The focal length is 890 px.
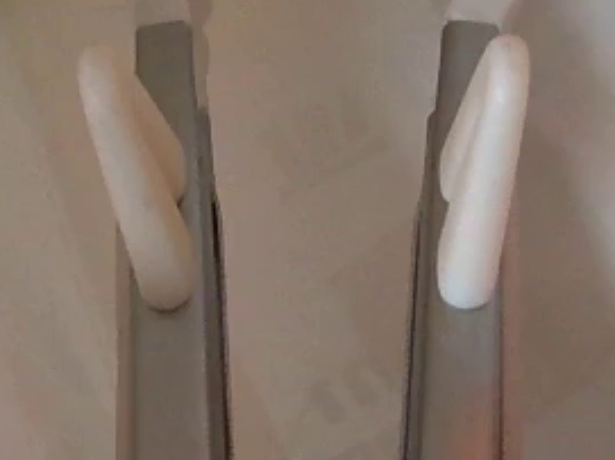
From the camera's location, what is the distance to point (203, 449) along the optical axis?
81 mm

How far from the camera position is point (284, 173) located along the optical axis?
195 millimetres

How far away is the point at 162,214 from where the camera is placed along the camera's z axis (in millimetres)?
89

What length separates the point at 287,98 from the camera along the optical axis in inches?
7.86

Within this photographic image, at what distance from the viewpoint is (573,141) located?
0.563ft

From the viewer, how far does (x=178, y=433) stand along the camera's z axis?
0.268 ft

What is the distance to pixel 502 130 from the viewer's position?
9.0 cm

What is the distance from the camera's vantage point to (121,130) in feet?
0.293

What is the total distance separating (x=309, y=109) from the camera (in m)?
0.198
